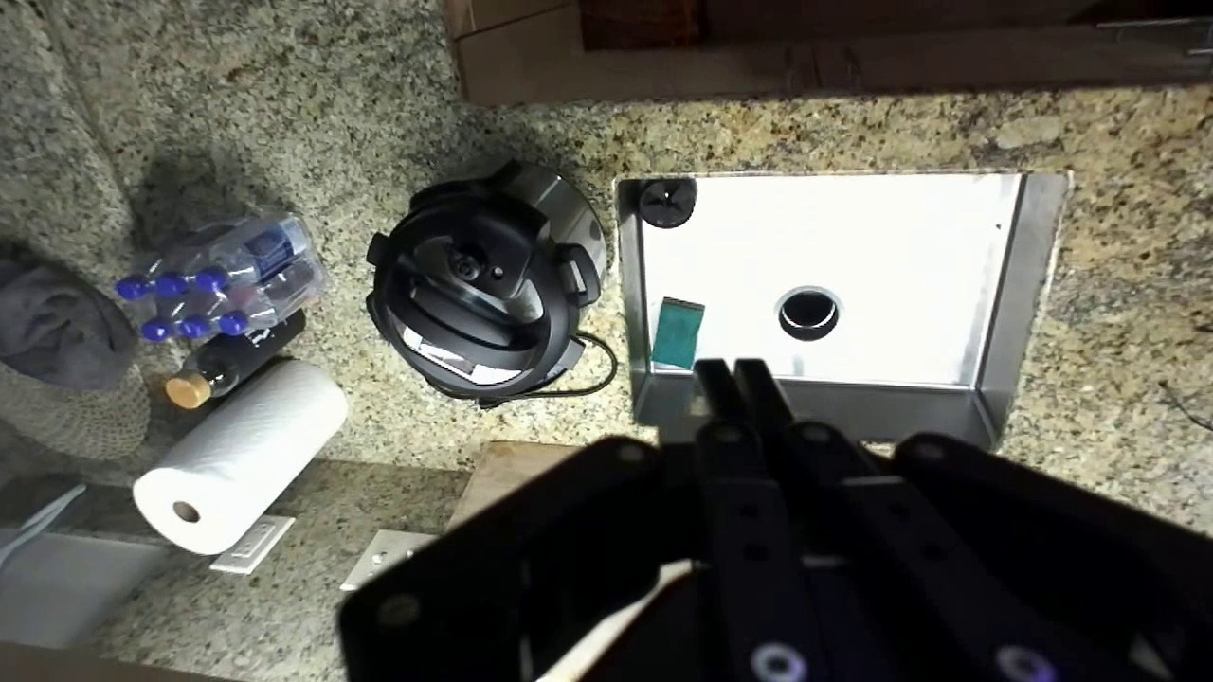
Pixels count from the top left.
The distance from the camera to the paper towel roll comes out to 38 inches.
The camera sees the steel sink at a depth of 35 inches.
Width-wise, the paper towel roll comes in at 6 inches.
In camera coordinates, the black pressure cooker has a depth of 28 inches.
